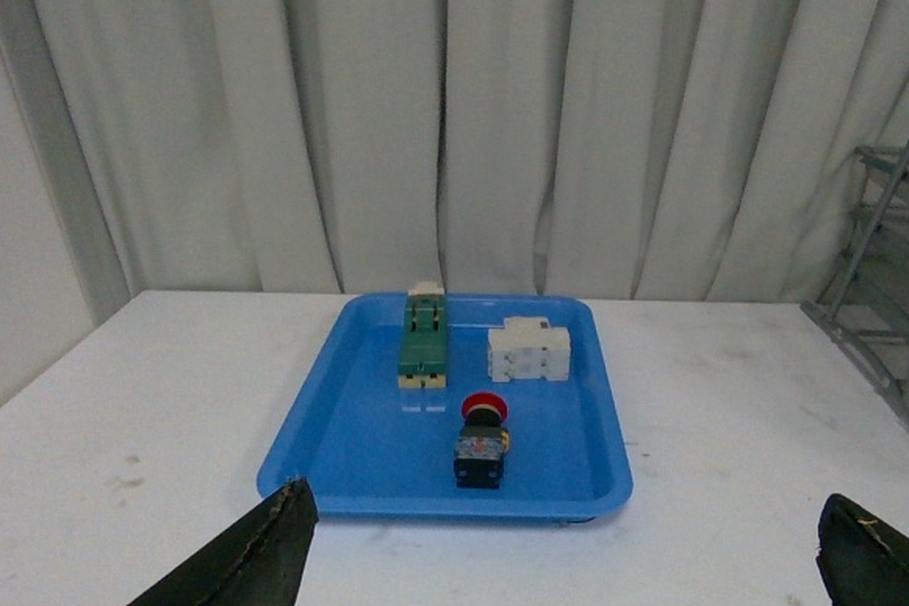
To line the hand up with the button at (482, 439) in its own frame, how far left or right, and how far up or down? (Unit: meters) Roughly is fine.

Left: 0.02m, down: 0.22m

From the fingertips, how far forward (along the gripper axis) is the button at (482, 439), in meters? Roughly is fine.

0.30m

